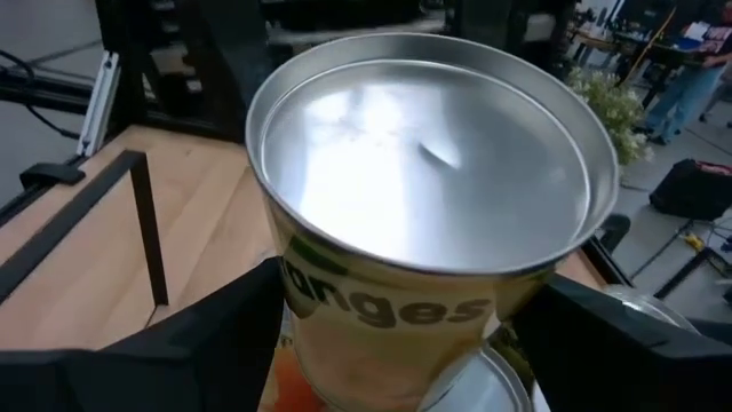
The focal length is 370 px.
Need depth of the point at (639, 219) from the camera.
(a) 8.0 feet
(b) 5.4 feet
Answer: a
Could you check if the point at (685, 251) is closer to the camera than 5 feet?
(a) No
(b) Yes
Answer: a
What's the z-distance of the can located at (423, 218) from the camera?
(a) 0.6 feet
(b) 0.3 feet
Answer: b
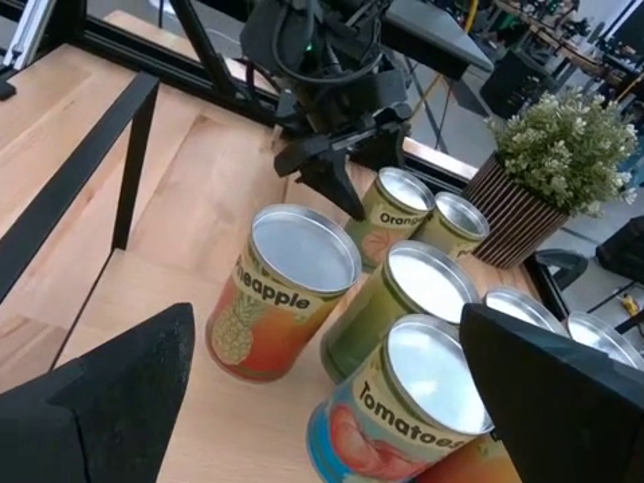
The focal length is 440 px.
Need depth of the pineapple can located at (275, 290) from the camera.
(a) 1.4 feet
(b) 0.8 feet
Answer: b
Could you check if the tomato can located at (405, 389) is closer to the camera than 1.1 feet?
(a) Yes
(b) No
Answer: a
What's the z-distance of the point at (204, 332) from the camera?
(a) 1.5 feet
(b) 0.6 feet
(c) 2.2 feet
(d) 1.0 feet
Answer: d
